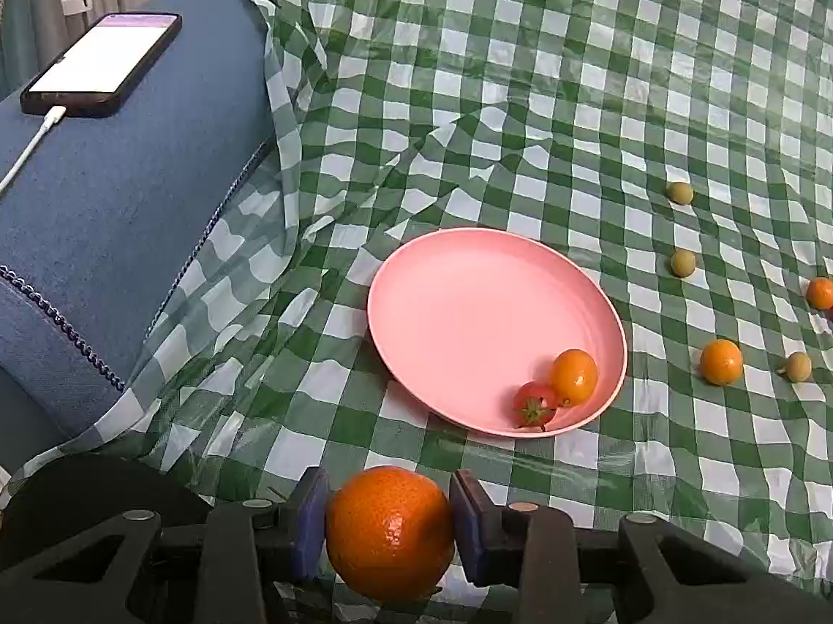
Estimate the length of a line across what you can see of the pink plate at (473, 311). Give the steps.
Physical size ≈ 19.7 cm
Opposite edges: (372, 286), (622, 380)
Size in pixels = √((622 - 372)² + (380 - 286)²) = 267 px
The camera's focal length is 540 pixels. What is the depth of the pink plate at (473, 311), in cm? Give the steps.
Depth = focal length × physical size / size in pixels = 540 × 19.7 / 267 = 39.8 cm
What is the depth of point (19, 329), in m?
0.22
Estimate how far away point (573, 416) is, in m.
0.36
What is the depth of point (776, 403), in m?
0.40
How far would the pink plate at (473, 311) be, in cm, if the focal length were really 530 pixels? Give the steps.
Depth = focal length × physical size / size in pixels = 530 × 19.7 / 267 = 39.1 cm
